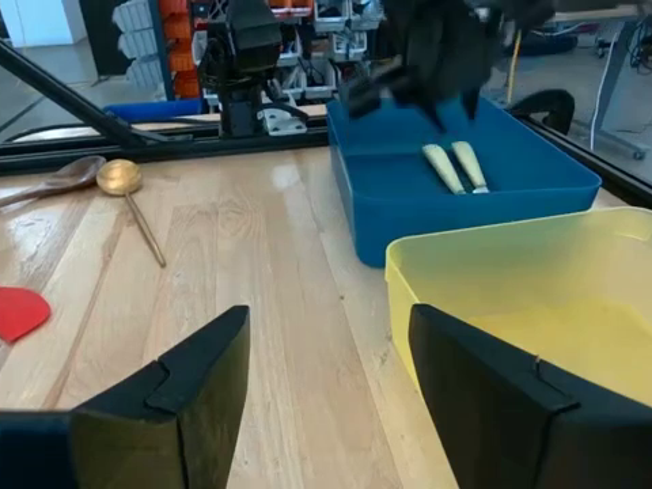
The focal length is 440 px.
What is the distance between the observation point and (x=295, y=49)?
207.9 centimetres

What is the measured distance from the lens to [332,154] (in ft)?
1.653

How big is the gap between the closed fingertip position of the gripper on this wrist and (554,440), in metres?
0.059

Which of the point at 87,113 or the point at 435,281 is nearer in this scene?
the point at 435,281

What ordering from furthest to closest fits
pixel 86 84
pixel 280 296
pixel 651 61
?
pixel 86 84 > pixel 651 61 > pixel 280 296

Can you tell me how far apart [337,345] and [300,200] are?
20.6cm

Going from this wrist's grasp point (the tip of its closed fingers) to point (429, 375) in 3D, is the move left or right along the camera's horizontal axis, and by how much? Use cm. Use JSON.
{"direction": "right", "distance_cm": 2.2}

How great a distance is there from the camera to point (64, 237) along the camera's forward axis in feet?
1.306

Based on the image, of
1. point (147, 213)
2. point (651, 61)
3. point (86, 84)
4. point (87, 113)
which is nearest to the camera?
point (147, 213)

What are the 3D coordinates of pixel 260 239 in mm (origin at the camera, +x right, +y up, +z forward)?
(-61, 4, 398)

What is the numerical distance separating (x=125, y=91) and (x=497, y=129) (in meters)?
3.441

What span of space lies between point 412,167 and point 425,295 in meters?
0.263

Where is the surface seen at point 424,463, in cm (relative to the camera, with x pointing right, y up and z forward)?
(4.9, -11.1, 22.5)

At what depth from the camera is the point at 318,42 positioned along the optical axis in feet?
6.850

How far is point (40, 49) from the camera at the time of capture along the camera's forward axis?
4187mm

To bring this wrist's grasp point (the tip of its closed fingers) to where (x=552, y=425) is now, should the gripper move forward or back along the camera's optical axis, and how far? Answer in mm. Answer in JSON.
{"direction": "back", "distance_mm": 50}

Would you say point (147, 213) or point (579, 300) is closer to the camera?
point (579, 300)

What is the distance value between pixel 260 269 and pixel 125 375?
0.441ft

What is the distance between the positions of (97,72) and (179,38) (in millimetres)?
1813

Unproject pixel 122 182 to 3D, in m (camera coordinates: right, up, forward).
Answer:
(-0.226, 0.069, 0.467)

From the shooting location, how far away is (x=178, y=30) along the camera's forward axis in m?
2.248

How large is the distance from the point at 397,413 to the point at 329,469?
51mm

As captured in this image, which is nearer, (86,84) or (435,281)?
(435,281)

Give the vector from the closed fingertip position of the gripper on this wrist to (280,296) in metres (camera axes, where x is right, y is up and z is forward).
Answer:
(-0.036, -0.021, 0.222)

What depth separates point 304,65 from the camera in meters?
2.129

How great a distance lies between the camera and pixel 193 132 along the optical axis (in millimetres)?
573

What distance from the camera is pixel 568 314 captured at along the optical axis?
0.316m
